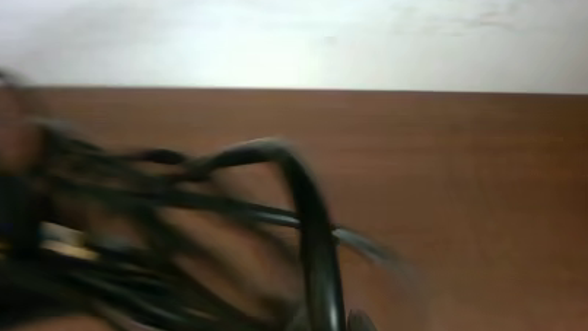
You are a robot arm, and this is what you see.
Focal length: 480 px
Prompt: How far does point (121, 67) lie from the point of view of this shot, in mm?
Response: 707mm, roughly.

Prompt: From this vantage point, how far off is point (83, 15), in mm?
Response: I'd estimate 628mm.

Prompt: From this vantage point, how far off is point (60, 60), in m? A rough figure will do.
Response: The camera is 0.70m from point (60, 60).

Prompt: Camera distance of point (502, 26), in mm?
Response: Estimated at 595mm.

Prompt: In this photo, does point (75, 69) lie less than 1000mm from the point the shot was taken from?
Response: Yes

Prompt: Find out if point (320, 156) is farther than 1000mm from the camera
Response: No

